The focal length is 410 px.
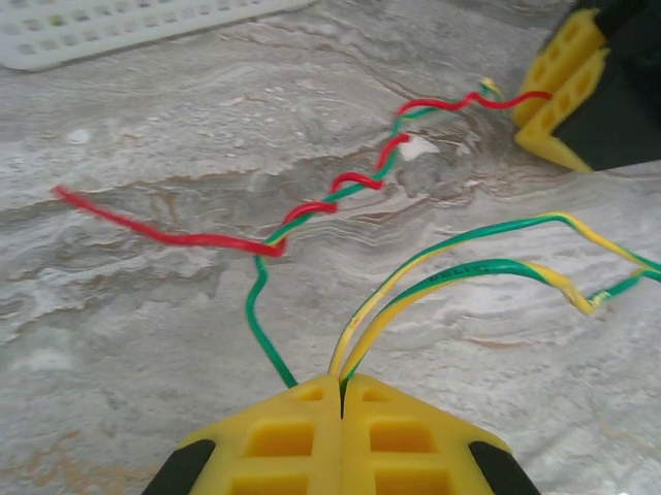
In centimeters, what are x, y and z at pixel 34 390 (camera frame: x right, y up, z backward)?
(-11.8, -5.6, -15.7)

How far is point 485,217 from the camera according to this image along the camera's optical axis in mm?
210

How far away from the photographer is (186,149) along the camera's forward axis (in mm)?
212

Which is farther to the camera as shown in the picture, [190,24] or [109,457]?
[190,24]

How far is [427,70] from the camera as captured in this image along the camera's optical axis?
9.93 inches

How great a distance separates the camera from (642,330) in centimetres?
19.0

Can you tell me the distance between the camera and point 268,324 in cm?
17.7

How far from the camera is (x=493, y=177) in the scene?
221 mm

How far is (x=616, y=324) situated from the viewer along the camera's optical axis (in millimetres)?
191

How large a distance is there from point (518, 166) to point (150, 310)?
20.4cm

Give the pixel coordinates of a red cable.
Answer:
(357,177)

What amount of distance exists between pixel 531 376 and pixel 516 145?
130 mm

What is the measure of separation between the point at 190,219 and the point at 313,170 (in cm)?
6.6

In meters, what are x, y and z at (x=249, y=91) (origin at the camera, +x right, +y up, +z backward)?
(-0.050, 0.090, -0.232)

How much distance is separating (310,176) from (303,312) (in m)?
0.073

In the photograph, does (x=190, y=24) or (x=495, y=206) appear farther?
(x=190, y=24)

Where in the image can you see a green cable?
[271, 350]

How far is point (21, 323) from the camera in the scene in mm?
167
